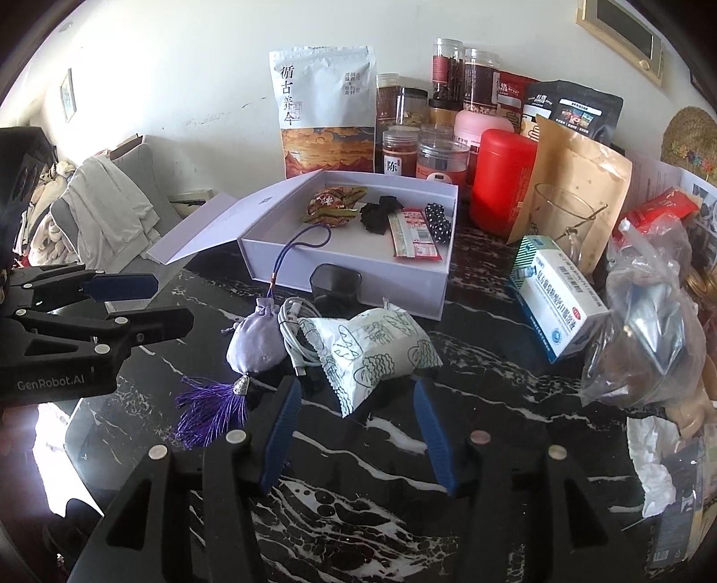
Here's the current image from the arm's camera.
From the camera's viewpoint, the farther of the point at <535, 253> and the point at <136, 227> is the point at <136, 227>.
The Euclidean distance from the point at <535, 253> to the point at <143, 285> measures 0.352 meters.
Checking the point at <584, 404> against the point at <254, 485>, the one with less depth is the point at <254, 485>.
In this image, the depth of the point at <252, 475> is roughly 0.062 meters.
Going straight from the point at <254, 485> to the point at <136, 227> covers 0.987 meters.
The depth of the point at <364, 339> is 0.192 meters.
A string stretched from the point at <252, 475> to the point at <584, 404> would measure 0.283 meters.
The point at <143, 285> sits 0.160 meters from the camera.
